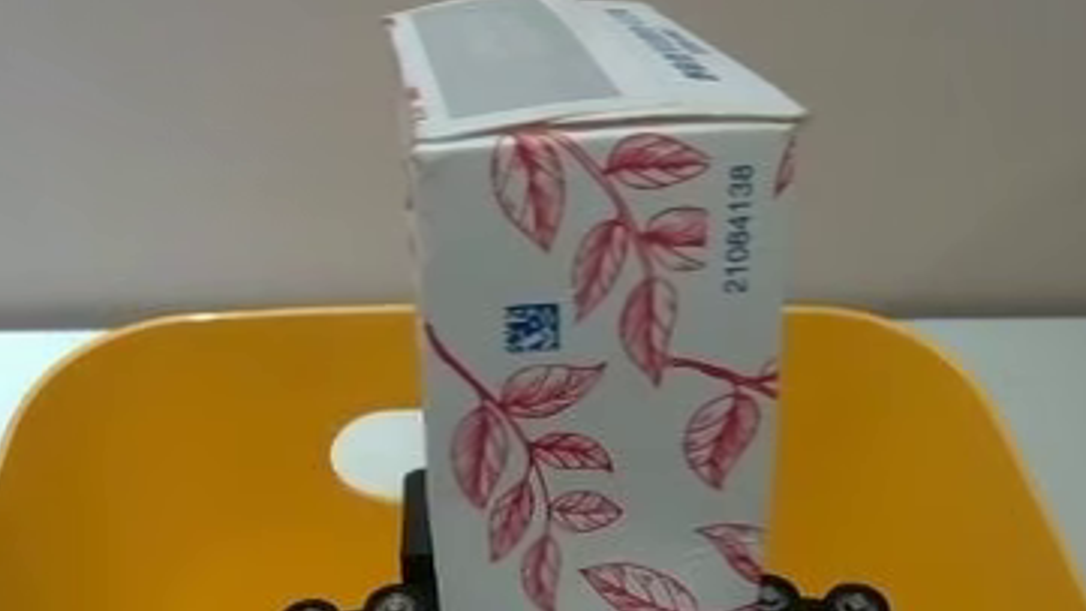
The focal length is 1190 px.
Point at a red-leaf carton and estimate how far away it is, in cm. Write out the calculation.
Pixel: (591, 498)
Edges: (426, 388), (779, 357)
Span in the image = sqrt((779 - 426)**2 + (388 - 357)**2) = 354 px
Actual span ~ 3.4 cm
Distance = focal length * actual span / span in the image = 1190 * 3.4 / 354 = 11.4 cm
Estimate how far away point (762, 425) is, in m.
0.119
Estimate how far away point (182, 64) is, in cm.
35.6
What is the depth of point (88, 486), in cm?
25.8
